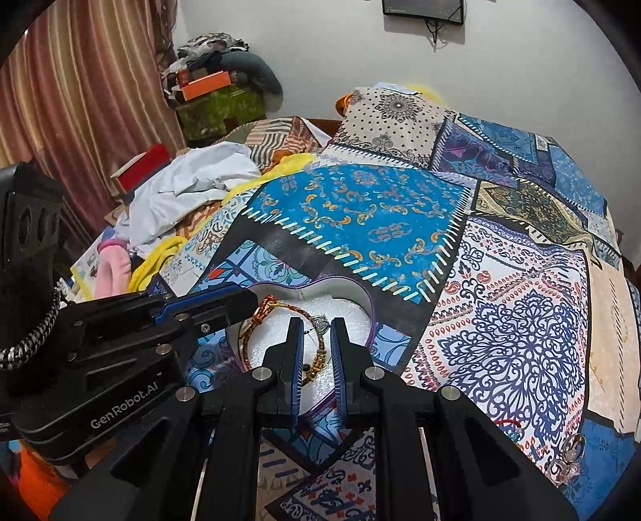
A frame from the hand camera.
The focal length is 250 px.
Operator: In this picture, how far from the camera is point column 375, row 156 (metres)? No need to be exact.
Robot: 0.45
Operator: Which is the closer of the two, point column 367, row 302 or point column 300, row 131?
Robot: point column 367, row 302
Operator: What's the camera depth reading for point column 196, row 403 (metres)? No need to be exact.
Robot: 0.06
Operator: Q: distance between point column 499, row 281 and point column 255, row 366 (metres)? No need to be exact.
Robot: 0.22
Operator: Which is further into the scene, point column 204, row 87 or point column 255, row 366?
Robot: point column 204, row 87
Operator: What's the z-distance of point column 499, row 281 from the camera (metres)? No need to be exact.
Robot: 0.18
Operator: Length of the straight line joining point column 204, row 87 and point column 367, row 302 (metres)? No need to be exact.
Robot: 1.45
